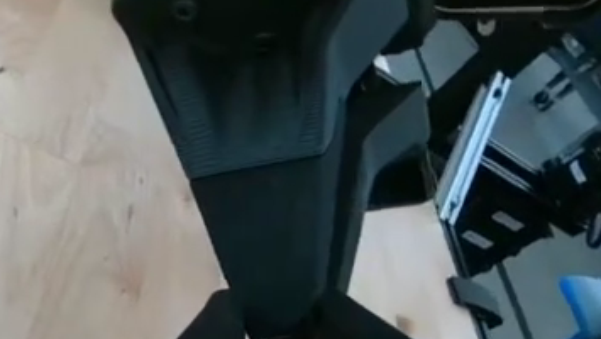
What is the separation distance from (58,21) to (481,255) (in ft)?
1.900

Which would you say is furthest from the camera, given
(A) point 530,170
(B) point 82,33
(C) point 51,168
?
(A) point 530,170

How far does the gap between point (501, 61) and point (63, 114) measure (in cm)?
40.7

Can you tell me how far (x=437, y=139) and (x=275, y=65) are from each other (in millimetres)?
500

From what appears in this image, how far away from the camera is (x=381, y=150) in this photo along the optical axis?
0.463 ft

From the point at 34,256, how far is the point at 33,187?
0.134 ft

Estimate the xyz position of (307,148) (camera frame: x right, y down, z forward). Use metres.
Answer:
(0.001, -0.004, 0.103)

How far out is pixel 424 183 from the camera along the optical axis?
20.9cm

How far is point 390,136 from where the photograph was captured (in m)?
0.143

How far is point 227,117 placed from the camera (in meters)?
0.108

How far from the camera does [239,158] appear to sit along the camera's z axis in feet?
0.343

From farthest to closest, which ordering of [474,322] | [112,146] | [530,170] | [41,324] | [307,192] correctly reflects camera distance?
1. [530,170]
2. [474,322]
3. [112,146]
4. [41,324]
5. [307,192]

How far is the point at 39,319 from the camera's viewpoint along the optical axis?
21.7 centimetres

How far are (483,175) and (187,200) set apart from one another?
0.429 metres

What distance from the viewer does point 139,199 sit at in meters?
0.300

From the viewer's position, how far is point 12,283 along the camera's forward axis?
8.63 inches

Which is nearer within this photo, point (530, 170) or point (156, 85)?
point (156, 85)

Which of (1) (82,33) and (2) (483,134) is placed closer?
(1) (82,33)

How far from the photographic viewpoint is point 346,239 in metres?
0.115

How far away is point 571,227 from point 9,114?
0.659m

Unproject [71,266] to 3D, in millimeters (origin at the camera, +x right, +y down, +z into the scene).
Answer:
(-107, 46, 244)

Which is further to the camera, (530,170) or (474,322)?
(530,170)

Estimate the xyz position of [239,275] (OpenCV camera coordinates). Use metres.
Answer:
(-0.011, 0.019, 0.099)
